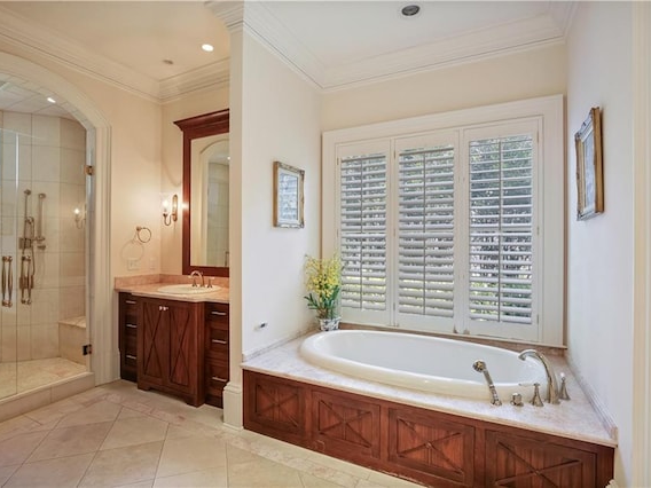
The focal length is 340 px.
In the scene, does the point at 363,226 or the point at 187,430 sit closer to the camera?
the point at 187,430

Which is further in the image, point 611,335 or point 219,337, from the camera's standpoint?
point 219,337

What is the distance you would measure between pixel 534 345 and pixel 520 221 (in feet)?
3.08

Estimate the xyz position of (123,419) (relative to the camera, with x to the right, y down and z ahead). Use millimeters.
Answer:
(-1515, 1318, 2556)

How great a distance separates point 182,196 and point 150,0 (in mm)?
1751

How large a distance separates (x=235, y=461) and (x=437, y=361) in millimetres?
1612

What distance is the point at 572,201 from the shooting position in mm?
2300

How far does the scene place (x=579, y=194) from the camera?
2028mm

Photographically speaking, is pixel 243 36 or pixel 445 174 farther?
pixel 445 174

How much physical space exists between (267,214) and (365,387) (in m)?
1.45

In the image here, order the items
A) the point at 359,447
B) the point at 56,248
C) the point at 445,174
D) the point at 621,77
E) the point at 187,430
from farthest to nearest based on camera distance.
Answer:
the point at 56,248 > the point at 445,174 > the point at 187,430 > the point at 359,447 > the point at 621,77

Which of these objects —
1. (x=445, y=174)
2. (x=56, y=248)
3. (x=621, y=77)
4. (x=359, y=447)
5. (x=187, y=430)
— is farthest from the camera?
(x=56, y=248)

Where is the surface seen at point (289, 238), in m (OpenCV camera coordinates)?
(-0.31, -0.05, 2.96)

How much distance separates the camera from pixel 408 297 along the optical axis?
2987mm

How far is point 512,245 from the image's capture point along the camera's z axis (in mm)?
2625

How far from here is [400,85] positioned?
305 cm

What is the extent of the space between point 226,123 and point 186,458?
2.81m

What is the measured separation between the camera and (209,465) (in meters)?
2.02

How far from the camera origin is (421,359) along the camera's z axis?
276 centimetres

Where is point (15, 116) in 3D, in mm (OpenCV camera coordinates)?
(-3118, -1287, 3428)

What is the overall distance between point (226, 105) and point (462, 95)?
2210 mm

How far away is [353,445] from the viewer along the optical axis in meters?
2.05

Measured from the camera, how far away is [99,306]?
10.5 ft
